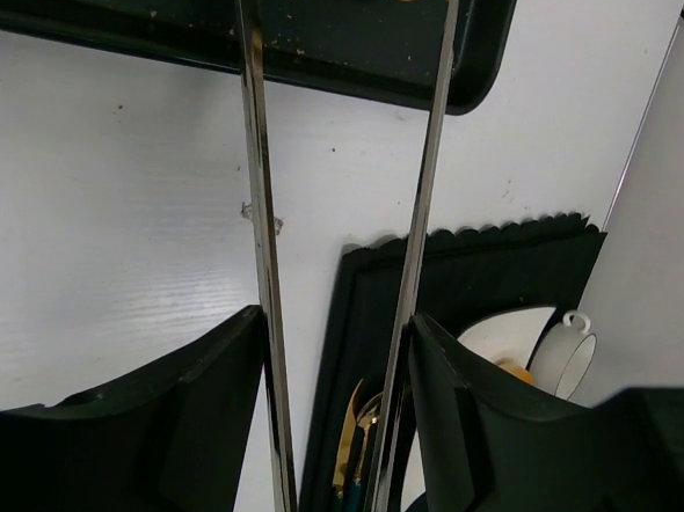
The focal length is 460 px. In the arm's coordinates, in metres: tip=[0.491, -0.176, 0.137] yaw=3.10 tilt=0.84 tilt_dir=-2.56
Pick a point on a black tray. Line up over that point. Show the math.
Black tray: at (346, 39)
Where the gripper would land: (186, 228)
Gap right in the image ≈ 0.099 m
Gap up in the image ≈ 0.086 m
Image right, in the arm's axes = (cos(yaw), sin(yaw)) = (cos(3.10), sin(3.10)) = (-0.999, 0.042)
Image up, in the arm's axes = (-sin(yaw), cos(yaw)) = (-0.042, -0.999)
Move = gap right × image right + gap up × image up = 0.099 × (-0.999, 0.042) + 0.086 × (-0.042, -0.999) = (-0.103, -0.082) m
New position = tip + move = (0.491, -0.176) + (-0.103, -0.082) = (0.388, -0.258) m
Distance to move = √((-0.103)² + (-0.082)²) = 0.132 m
Lined up before the move (within 0.02 m)? 0.132 ≥ 0.02, so no
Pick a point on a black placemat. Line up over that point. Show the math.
Black placemat: at (480, 273)
Where the gripper would land: (186, 228)
Gap right in the image ≈ 0.265 m
Gap up in the image ≈ -0.107 m
Image right, in the arm's axes = (cos(yaw), sin(yaw)) = (cos(3.10), sin(3.10)) = (-0.999, 0.042)
Image up, in the arm's axes = (-sin(yaw), cos(yaw)) = (-0.042, -0.999)
Move = gap right × image right + gap up × image up = 0.265 × (-0.999, 0.042) + (-0.107) × (-0.042, -0.999) = (-0.260, 0.118) m
New position = tip + move = (0.491, -0.176) + (-0.260, 0.118) = (0.231, -0.058) m
Distance to move = √((-0.260)² + 0.118²) = 0.286 m
Lined up before the move (within 0.02 m)? 0.286 ≥ 0.02, so no
